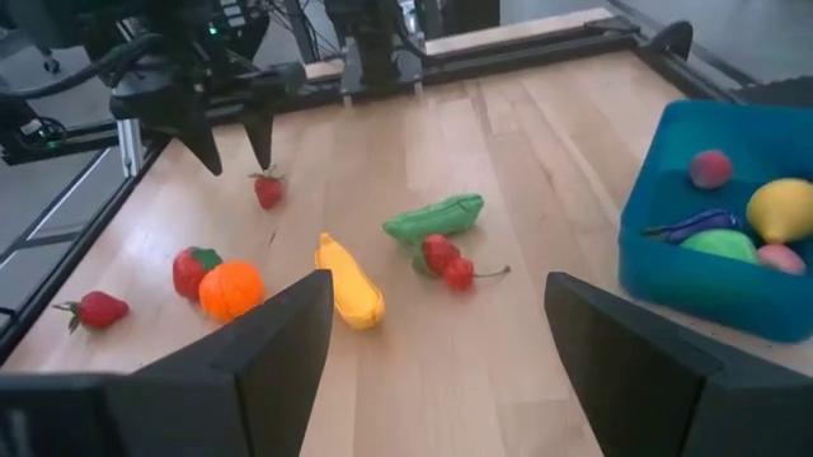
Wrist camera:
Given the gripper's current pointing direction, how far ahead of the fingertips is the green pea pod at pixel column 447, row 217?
25.7 cm.

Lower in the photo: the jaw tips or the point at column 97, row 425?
The point at column 97, row 425.

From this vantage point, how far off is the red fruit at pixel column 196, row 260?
37.0 cm.

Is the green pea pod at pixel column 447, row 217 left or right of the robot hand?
Right.

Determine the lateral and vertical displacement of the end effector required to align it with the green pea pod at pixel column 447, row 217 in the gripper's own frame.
2.6 cm right, 6.8 cm down.

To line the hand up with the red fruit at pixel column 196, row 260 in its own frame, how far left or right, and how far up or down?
20.0 cm left, 10.3 cm down.

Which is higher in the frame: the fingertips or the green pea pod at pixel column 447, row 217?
The green pea pod at pixel column 447, row 217.

